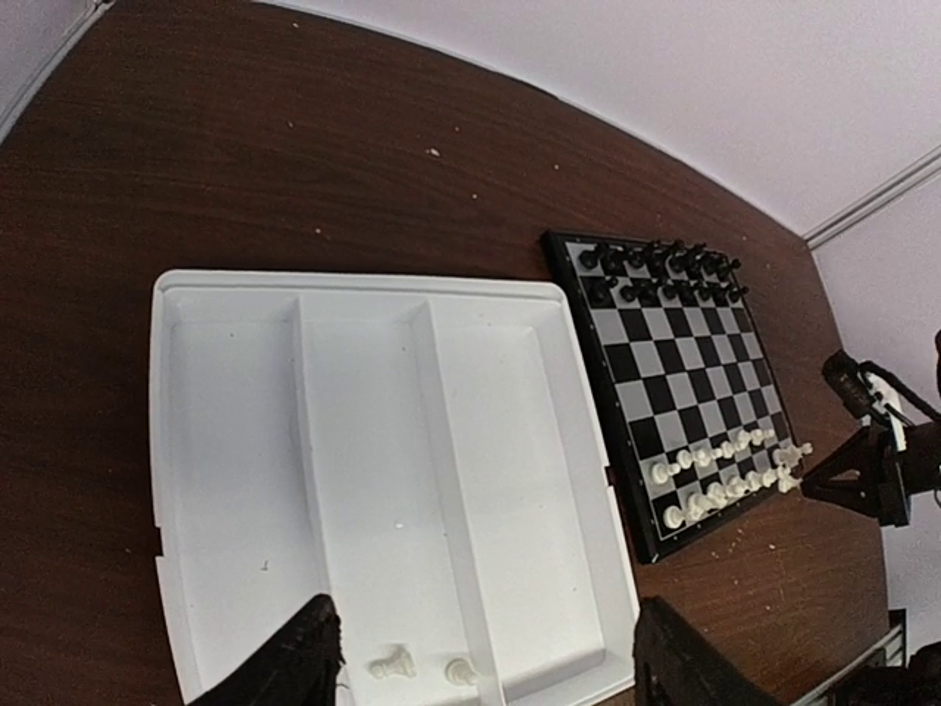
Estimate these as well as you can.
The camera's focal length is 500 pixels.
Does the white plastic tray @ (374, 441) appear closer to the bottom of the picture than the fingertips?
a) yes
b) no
b)
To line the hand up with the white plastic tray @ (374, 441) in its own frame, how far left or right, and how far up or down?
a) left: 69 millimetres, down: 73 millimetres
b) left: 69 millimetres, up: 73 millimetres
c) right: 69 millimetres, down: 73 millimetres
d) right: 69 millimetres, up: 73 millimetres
a)
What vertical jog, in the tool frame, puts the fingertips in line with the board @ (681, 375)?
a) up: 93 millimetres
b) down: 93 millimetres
b)
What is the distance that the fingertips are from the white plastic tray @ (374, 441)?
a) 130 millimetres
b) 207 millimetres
b)
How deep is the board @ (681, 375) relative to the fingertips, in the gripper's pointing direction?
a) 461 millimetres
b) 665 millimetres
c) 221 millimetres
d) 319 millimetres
d)
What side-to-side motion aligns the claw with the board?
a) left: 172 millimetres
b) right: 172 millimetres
b)
